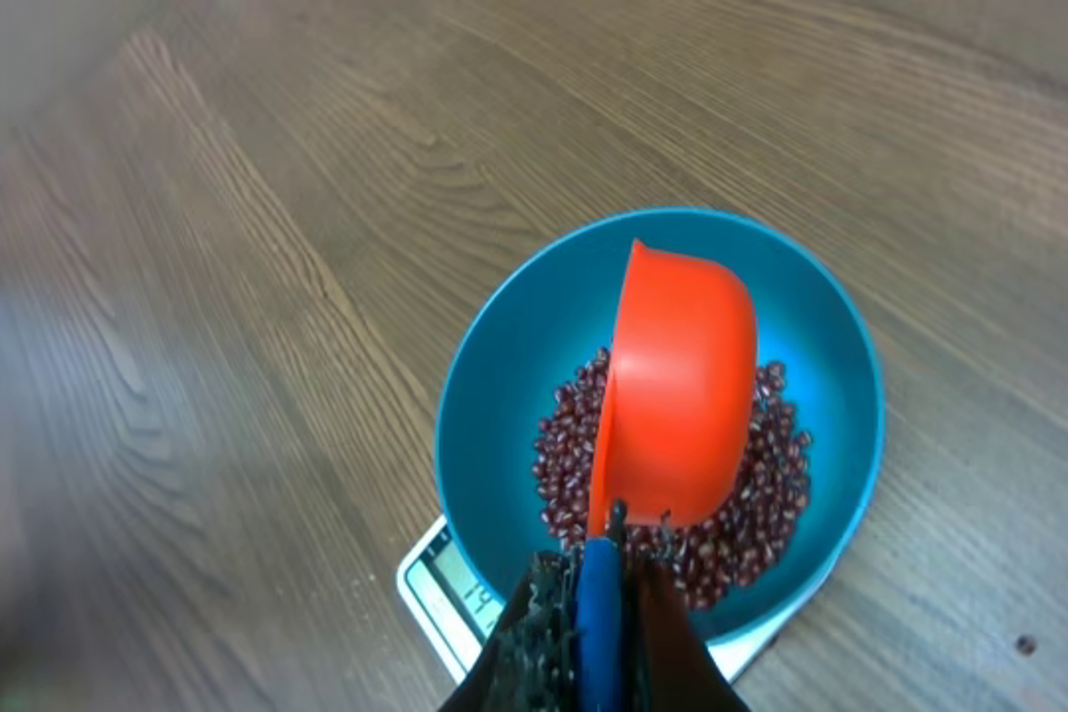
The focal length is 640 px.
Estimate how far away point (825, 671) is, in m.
0.27
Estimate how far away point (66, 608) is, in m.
0.41
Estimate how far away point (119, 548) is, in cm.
41.7
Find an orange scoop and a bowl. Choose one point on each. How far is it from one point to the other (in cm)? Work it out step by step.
Orange scoop: pixel (671, 438), depth ≈ 12.1 cm
Bowl: pixel (538, 329), depth ≈ 29.3 cm
Difference in the image plane ≈ 5.3 cm
Depth difference = 29.3 - 12.1 = 17.2 cm
Total distance = √(difference in the image plane² + depth difference²) = √(5.3² + 17.2²) = 18.0 cm
